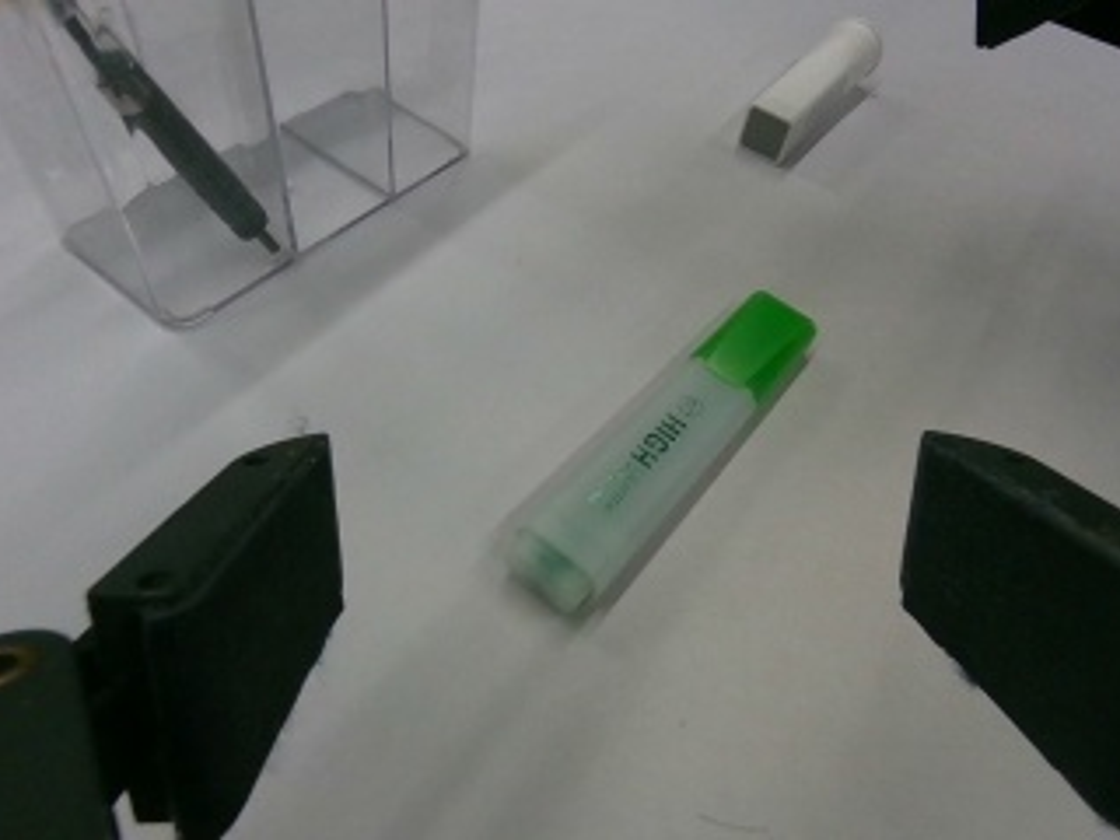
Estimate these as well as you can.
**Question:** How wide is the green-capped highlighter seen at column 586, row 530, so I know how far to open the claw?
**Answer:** Probably around 2.5 centimetres.

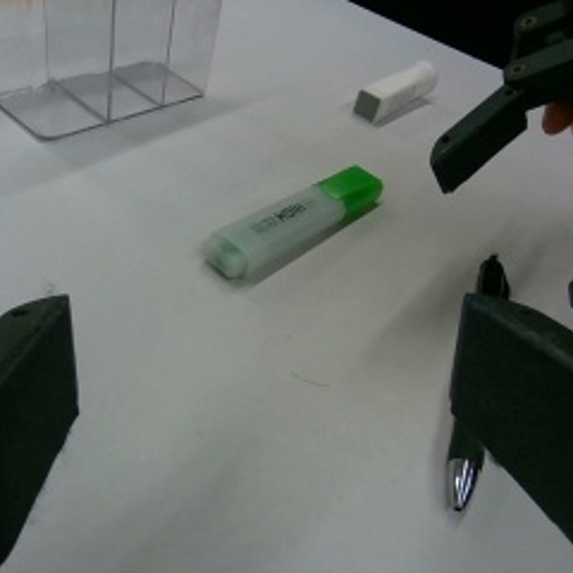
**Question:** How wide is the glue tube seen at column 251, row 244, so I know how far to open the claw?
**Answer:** Probably around 2.2 centimetres.

